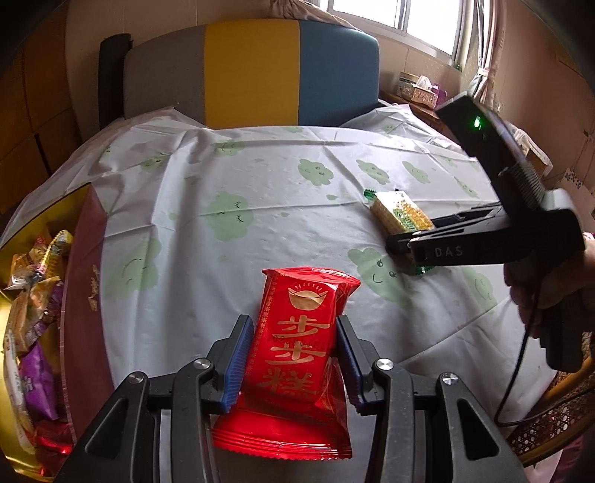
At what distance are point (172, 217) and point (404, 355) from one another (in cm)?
23.7

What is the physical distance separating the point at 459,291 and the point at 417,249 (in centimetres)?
9.0

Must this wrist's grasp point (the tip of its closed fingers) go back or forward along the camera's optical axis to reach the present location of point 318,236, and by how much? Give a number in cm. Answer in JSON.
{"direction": "forward", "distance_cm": 7.0}

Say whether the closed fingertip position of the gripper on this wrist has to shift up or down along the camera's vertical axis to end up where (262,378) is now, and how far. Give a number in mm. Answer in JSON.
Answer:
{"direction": "down", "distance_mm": 18}

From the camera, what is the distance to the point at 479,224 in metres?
0.103

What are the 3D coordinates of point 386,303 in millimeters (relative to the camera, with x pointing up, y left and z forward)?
(-34, -71, 161)

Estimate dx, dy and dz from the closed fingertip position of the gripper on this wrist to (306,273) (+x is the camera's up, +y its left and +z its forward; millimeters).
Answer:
(27, -9, 2)

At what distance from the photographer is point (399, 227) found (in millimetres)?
199

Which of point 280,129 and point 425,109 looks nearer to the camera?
point 280,129

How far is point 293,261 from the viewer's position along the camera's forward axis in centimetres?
17.8

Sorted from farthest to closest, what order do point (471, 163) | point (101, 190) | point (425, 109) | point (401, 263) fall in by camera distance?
point (425, 109) → point (471, 163) → point (101, 190) → point (401, 263)

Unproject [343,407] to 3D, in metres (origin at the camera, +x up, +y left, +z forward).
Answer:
(-0.070, -0.024, 0.090)

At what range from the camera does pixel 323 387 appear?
9.0cm

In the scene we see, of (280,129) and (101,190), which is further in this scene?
(280,129)

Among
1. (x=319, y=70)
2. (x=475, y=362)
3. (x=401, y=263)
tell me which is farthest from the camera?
(x=319, y=70)

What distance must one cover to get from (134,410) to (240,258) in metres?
0.138

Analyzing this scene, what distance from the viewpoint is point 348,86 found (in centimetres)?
74.1

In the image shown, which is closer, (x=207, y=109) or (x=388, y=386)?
(x=388, y=386)

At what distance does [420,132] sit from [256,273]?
78.6 centimetres

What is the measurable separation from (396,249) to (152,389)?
0.202 m

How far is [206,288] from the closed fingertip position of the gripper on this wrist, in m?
0.068

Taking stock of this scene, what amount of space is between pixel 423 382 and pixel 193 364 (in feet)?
0.282

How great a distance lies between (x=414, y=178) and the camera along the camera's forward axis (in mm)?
310

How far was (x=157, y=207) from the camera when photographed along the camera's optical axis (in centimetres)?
20.7

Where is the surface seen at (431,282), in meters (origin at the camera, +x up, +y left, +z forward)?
(-0.021, -0.125, 0.178)

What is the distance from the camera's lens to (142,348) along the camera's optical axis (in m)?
0.123

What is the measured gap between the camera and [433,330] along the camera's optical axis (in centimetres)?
14.6
